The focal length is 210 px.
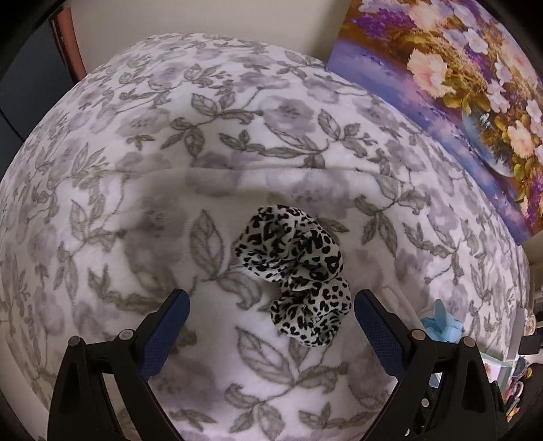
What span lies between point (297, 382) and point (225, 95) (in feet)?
0.988

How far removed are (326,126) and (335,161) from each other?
5.3cm

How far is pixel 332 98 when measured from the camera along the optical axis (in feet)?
0.753

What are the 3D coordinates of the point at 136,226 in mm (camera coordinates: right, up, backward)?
(-113, 6, -149)

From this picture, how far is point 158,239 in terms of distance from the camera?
14.9 centimetres

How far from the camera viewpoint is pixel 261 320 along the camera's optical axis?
0.141 meters

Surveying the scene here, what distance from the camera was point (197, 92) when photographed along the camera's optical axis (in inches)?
8.19

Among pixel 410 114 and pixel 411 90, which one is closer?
pixel 411 90

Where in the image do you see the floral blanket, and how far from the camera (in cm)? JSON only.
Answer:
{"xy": [169, 169], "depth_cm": 16.1}

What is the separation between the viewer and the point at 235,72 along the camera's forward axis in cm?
22.9

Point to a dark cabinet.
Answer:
[30, 78]

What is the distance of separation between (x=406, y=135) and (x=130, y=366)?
0.356 meters

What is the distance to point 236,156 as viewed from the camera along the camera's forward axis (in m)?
0.181

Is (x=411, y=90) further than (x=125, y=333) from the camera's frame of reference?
Yes

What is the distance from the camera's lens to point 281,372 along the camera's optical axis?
0.129 meters

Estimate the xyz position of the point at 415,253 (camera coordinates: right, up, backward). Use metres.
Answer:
(0.146, -0.021, -0.172)

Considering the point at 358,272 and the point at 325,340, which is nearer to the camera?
the point at 325,340

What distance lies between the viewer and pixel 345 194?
17.9cm

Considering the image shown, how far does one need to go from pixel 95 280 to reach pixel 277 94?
281mm

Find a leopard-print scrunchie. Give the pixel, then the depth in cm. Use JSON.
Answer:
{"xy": [295, 271], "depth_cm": 12.5}
